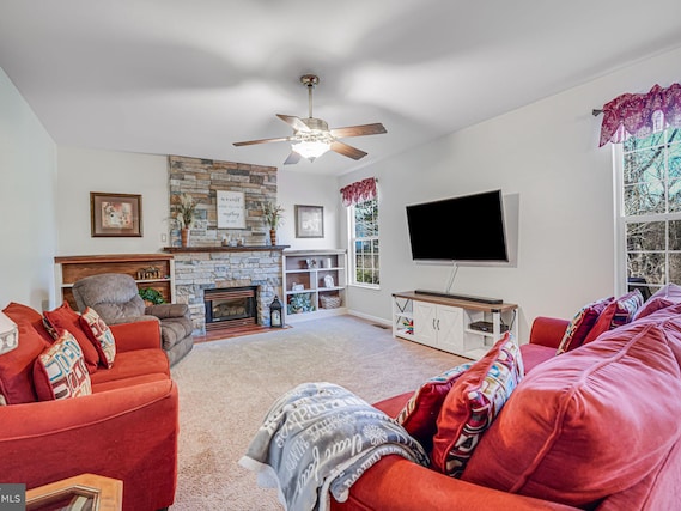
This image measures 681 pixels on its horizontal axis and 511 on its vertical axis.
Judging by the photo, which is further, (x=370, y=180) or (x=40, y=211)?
(x=370, y=180)

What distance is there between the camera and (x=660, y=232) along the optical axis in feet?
9.26

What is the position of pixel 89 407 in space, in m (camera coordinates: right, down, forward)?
(-0.95, 0.57, 1.25)

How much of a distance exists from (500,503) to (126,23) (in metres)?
2.82

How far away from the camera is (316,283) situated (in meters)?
6.04

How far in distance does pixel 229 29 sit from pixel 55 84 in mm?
1720

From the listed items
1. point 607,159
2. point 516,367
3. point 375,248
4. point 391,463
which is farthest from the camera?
point 375,248

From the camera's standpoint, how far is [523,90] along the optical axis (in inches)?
124

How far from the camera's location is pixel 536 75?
9.50 feet

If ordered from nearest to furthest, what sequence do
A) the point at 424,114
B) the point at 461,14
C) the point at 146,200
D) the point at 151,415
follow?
the point at 151,415, the point at 461,14, the point at 424,114, the point at 146,200

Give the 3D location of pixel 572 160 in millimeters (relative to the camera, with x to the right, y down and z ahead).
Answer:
(2102, -858, 3199)

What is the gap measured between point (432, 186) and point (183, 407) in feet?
12.3

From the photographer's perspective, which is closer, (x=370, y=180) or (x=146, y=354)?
(x=146, y=354)

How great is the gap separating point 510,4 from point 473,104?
56.2 inches

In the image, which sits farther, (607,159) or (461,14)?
(607,159)

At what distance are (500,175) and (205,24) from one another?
10.3ft

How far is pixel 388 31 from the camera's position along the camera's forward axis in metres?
2.22

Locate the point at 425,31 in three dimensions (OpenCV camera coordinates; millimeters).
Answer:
(549, -1456, 2248)

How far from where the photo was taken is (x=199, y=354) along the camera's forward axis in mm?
3994

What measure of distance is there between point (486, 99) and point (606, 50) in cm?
92

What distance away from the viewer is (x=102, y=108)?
3.17 m

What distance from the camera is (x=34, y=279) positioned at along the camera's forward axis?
121 inches

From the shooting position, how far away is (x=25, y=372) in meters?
1.34
